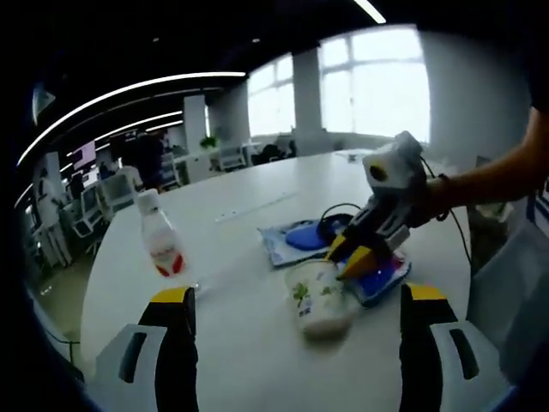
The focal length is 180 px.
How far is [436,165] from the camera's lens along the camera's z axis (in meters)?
1.178

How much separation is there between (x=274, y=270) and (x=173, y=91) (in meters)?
5.332

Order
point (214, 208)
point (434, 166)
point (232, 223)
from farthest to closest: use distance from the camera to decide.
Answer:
point (434, 166) → point (214, 208) → point (232, 223)

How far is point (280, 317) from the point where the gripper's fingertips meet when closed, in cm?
12.9

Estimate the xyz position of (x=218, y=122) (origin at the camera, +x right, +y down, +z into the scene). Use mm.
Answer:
(-2448, -2944, 5141)

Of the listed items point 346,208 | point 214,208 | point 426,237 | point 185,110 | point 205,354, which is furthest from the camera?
point 185,110

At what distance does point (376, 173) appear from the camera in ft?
0.692

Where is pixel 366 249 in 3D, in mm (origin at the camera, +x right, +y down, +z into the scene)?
(87, 44, 199)

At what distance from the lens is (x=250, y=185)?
30.00 inches

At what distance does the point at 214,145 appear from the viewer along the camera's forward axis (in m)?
3.122

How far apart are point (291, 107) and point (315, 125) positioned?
2.306 ft

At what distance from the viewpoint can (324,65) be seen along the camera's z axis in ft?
7.306

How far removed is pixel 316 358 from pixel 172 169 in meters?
3.034

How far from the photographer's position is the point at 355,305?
0.725ft

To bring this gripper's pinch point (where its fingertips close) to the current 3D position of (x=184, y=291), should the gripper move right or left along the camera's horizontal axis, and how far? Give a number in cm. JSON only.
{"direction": "left", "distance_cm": 6.3}

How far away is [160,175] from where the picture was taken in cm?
207.9

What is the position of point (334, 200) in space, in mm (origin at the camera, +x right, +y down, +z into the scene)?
(131, -35, 563)

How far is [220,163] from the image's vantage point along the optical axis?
3.000 metres

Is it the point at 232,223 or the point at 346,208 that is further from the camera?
the point at 346,208

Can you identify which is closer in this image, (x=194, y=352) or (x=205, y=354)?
(x=194, y=352)

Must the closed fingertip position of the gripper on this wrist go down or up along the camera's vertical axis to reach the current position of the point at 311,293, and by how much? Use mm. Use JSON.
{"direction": "down", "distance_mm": 43}

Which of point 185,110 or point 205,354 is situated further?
point 185,110

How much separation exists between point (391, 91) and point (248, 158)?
2531 millimetres

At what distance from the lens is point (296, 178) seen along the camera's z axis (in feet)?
2.687

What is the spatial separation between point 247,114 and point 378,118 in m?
3.287

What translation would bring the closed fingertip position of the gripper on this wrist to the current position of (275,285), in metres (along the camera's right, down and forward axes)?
(-0.024, 0.065, 0.146)

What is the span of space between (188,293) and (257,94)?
4.514 m
